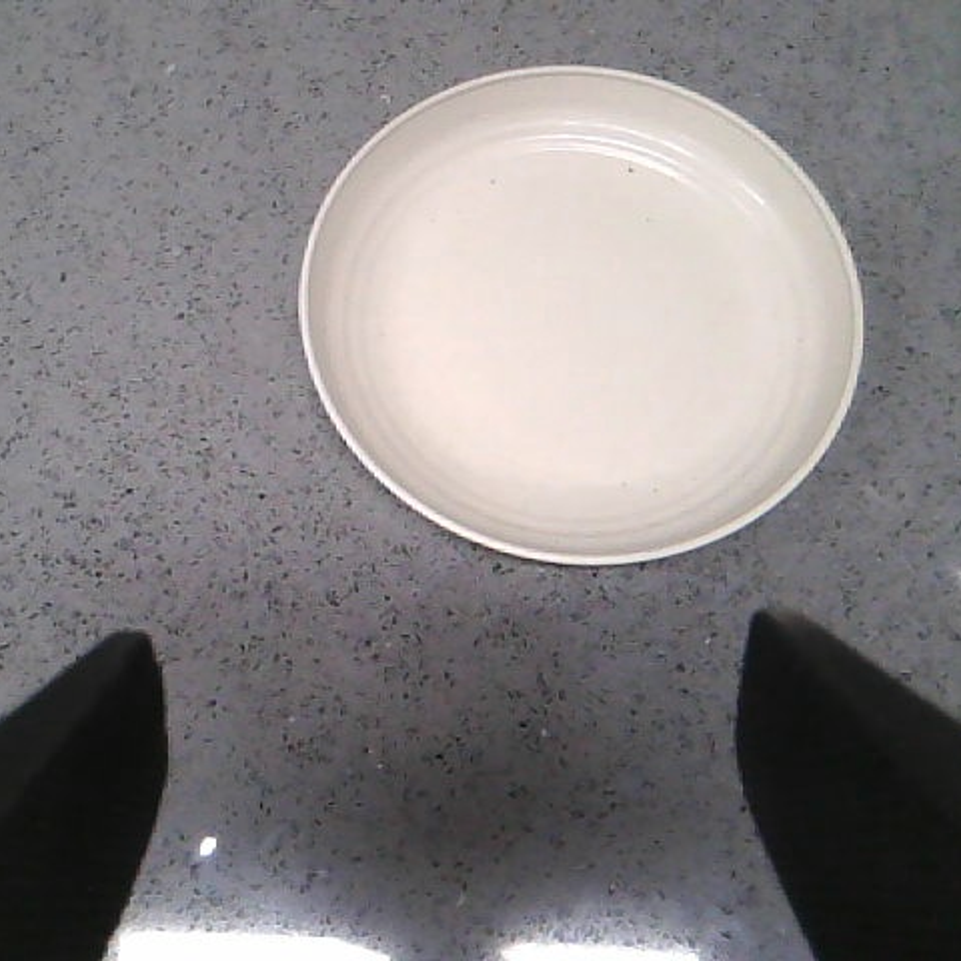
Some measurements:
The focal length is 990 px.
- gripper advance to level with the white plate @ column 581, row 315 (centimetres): 26
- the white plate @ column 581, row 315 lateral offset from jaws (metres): right by 0.05
